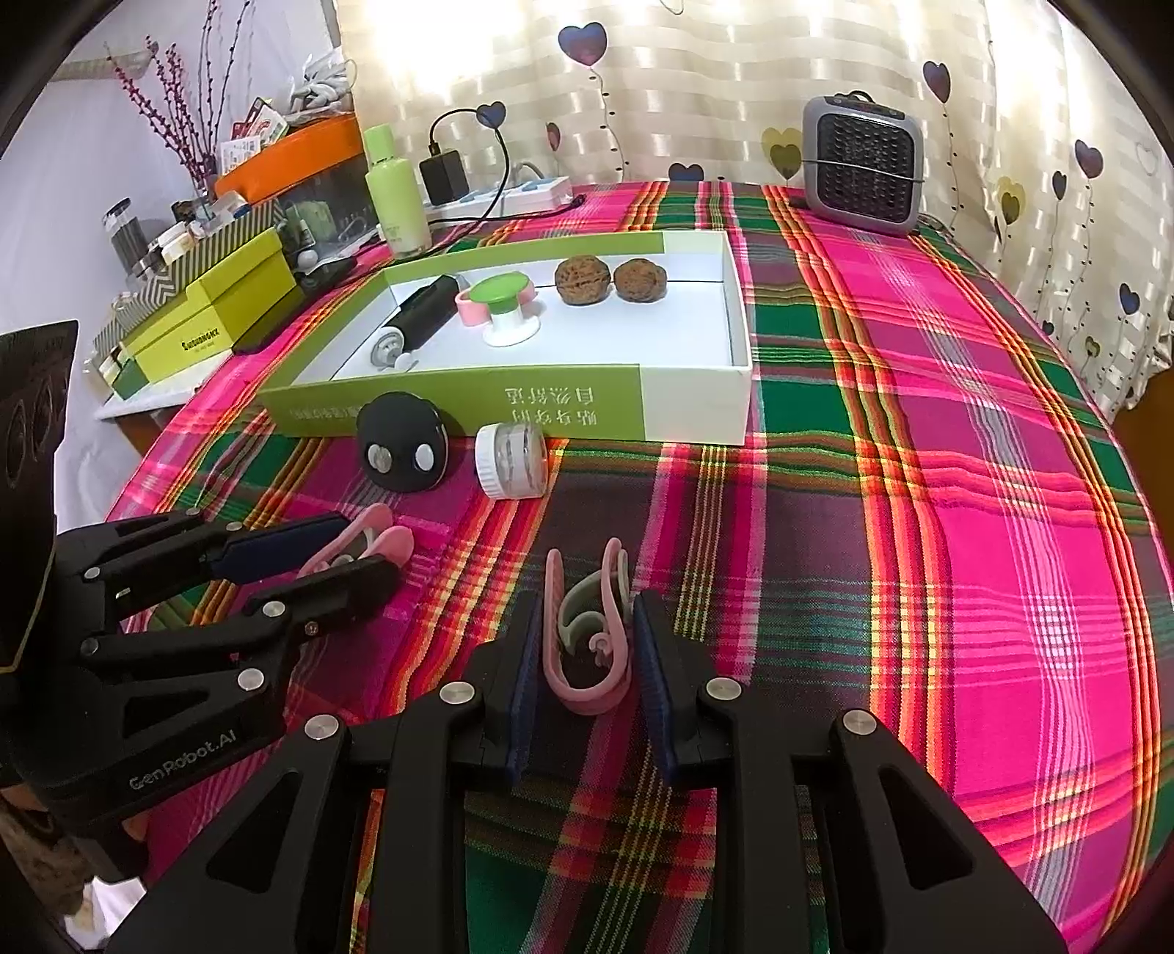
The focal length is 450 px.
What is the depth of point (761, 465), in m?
0.154
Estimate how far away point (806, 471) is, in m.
0.149
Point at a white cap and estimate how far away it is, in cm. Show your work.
Location: (486, 439)
Edges: (485, 425), (492, 498)
Span in the image = √((492 − 485)² + (498 − 425)²) = 73 px
Physical span ≈ 2.5 cm
Depth = focal length × physical span / span in the image = 450 × 2.5 / 73 = 15.4 cm
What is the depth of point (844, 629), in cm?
11.1
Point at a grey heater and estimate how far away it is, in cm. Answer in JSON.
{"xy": [862, 150], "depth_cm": 25.3}
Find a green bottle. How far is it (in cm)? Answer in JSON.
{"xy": [393, 190], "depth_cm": 34.4}
